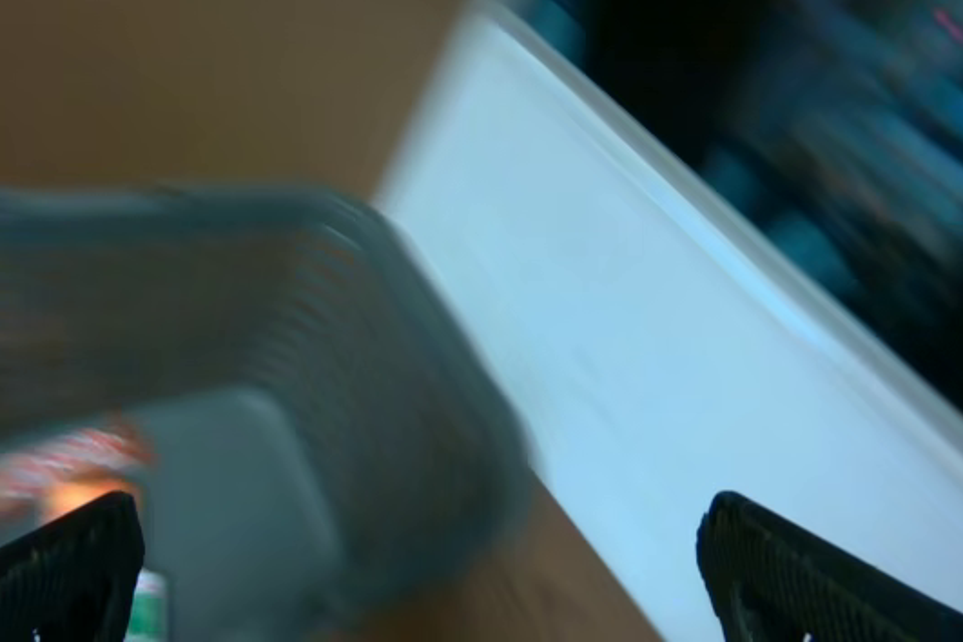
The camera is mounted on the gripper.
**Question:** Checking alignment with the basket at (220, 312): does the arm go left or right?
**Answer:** Hmm, left.

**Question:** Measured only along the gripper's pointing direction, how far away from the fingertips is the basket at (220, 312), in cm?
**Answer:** About 38.0 centimeters along the axis.

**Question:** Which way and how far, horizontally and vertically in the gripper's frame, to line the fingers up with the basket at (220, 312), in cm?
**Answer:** Go 16.8 centimeters left and 14.6 centimeters down.

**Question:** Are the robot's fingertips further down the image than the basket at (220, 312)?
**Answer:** Yes.

